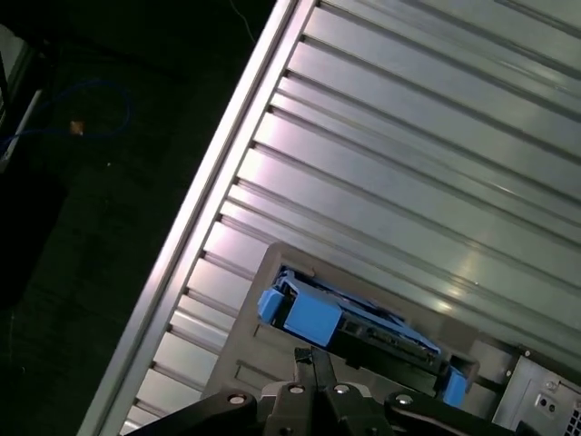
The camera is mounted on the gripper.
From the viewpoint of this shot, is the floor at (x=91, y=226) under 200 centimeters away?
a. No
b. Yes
b
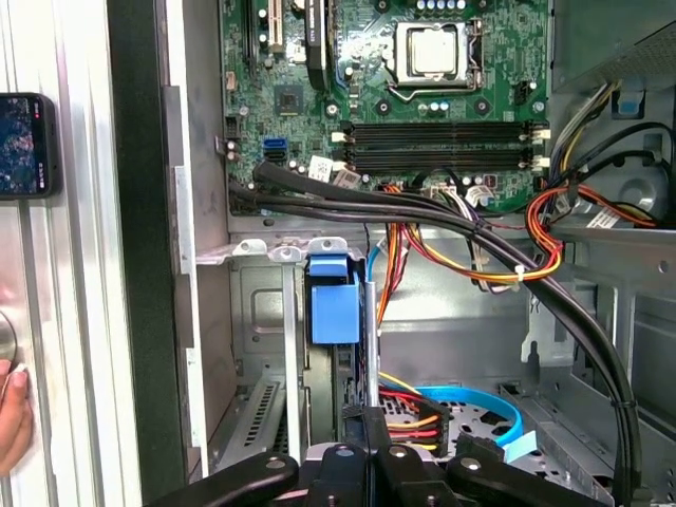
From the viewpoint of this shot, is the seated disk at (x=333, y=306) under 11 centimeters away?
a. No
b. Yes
a
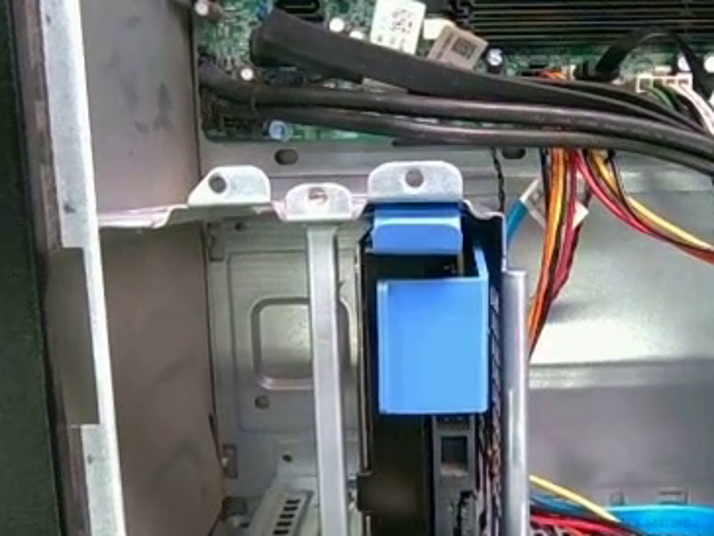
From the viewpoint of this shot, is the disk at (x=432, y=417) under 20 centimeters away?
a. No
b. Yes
b
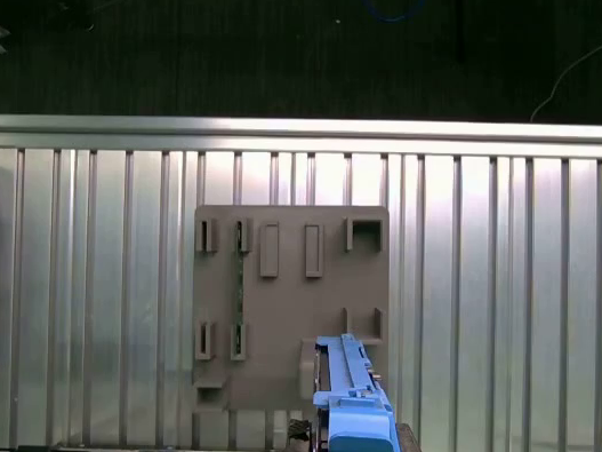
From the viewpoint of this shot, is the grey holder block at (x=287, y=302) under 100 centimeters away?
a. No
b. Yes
b
